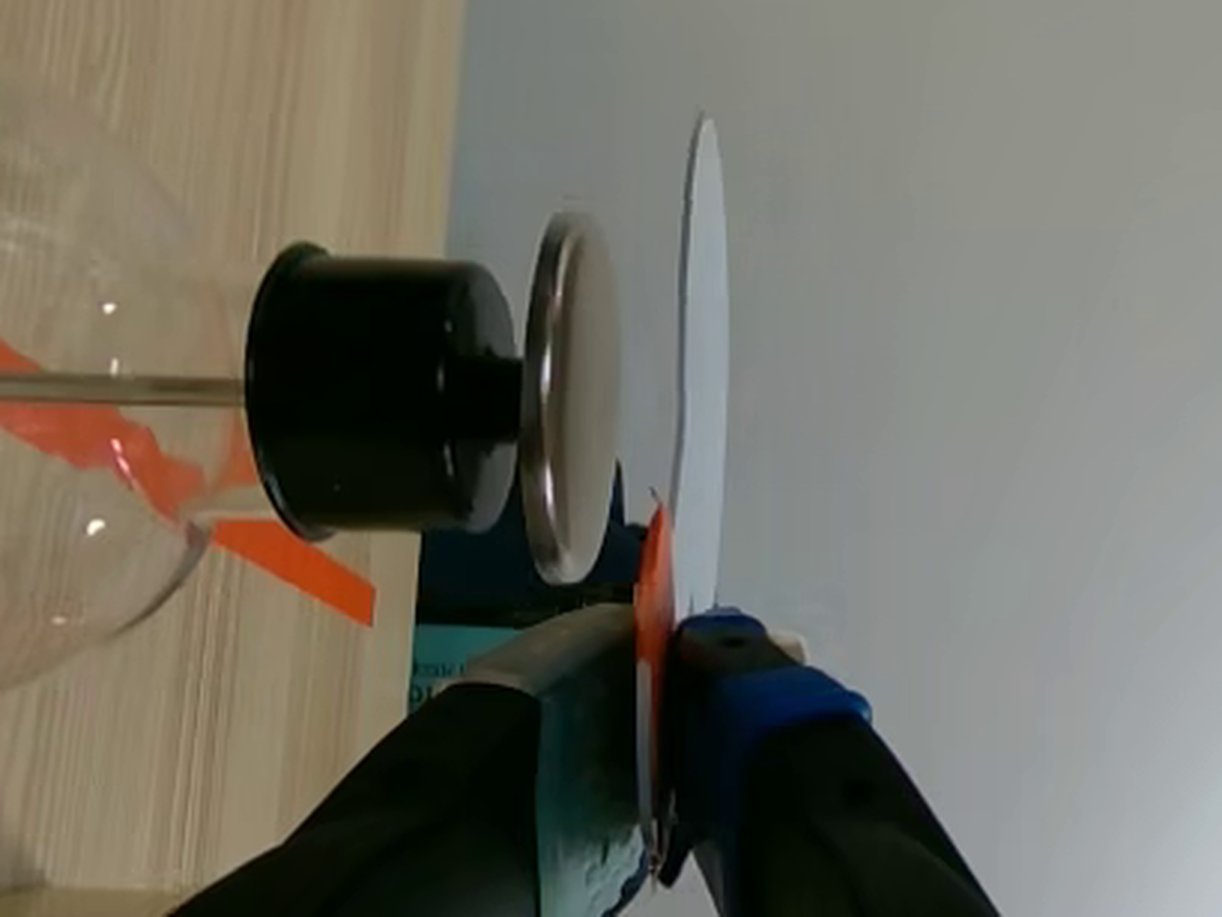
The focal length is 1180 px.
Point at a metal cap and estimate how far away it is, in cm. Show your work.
Location: (569, 368)
Edge pixels: (569, 213), (569, 583)
Span in pixels = 583 - 213 = 370 px
Real span ≈ 4.7 cm
Depth = focal length · real span / span in pixels = 1180 · 4.7 / 370 = 15.0 cm
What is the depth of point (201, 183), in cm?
36.1
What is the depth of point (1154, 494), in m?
1.133
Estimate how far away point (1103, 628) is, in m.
1.211
